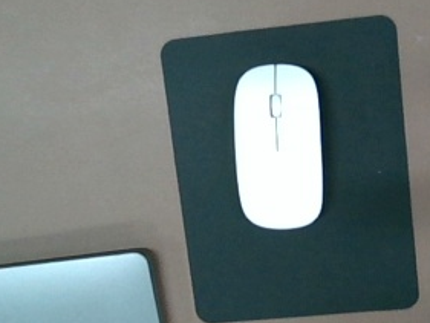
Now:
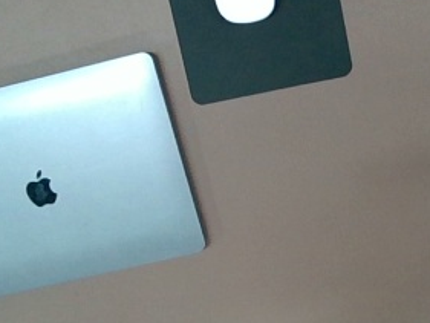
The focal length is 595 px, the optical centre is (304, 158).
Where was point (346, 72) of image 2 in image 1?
[409, 305]
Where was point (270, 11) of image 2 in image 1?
[313, 218]
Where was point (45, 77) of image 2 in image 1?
[2, 269]
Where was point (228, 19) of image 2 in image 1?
[256, 222]
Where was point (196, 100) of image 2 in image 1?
[202, 317]
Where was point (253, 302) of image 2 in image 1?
out of view
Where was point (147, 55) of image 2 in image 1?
[141, 256]
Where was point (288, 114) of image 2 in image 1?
out of view
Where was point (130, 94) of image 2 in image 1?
[113, 305]
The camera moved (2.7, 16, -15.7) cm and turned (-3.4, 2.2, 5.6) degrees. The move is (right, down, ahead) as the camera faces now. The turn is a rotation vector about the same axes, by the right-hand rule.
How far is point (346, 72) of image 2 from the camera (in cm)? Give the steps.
In image 1: (409, 305)
Lens distortion: small
Corrected for the turn = (409, 305) rotated by (3.4, -2.2, -5.6) degrees = (396, 258)
Disparity in y = 258 - 72 = 186 px
Pixels from centre = 258 - 158 = 100 px
Depth = (focal length * move down - pixels from centre * move ahead) / disparity = (595 * 16 - 100 * (-15.7)) / 186 = (9520 - (-1570)) / 186 = 11090 / 186 = 59.6 cm
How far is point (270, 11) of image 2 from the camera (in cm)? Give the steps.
In image 1: (313, 218)
Lens distortion: small
Corrected for the turn = (313, 218) rotated by (3.4, -2.2, -5.6) degrees = (294, 183)
Disparity in y = 183 - 11 = 172 px
Pixels from centre = 183 - 158 = 25 px
Depth = (focal length * move down - pixels from centre * move ahead) / disparity = (595 * 16 - 25 * (-15.7)) / 172 = (9520 - (-392.5)) / 172 = 9912.5 / 172 = 57.6 cm
